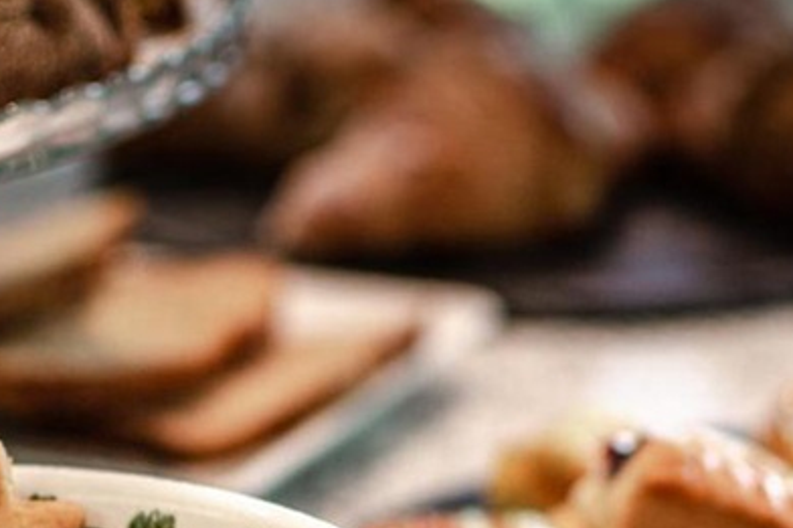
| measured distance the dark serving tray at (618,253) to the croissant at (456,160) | 6.3 cm |
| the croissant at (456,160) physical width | 6.7 cm |
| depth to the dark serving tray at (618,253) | 94.8 cm |
